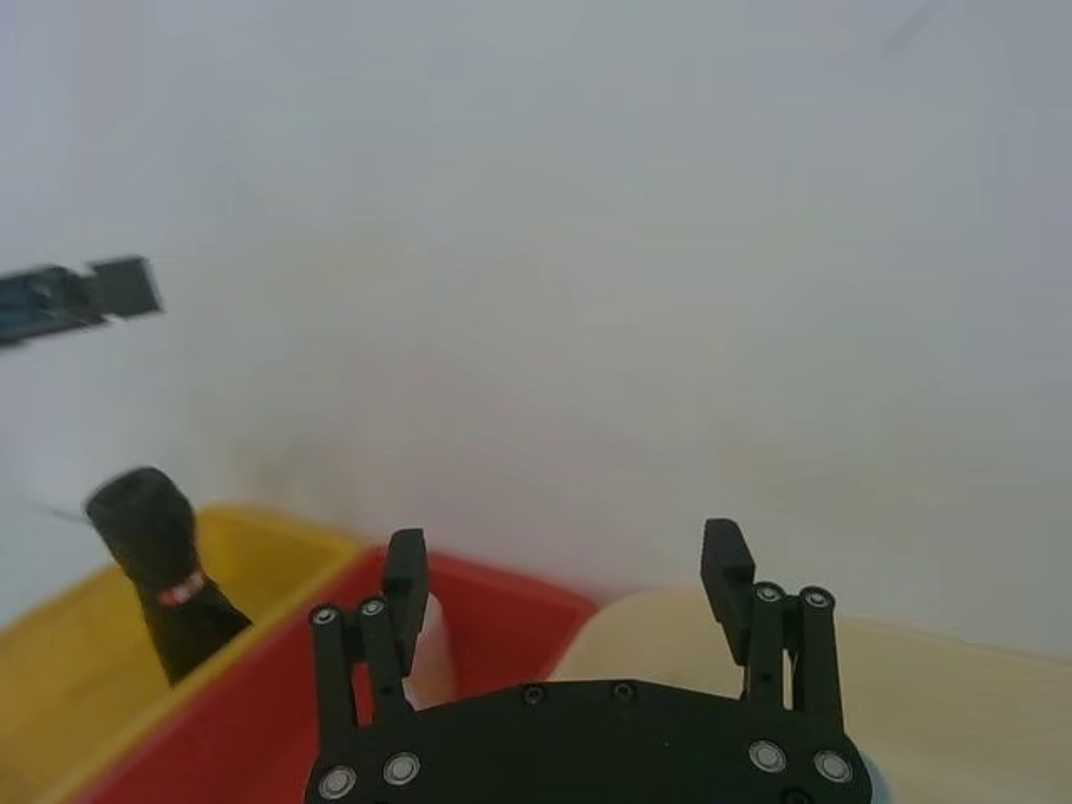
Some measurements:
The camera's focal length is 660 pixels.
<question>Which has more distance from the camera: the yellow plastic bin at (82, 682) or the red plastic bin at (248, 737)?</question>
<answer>the yellow plastic bin</answer>
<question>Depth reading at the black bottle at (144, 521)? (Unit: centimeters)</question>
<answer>about 38.0 cm</answer>
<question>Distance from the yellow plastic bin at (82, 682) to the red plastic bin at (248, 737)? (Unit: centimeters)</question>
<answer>about 17.7 cm</answer>
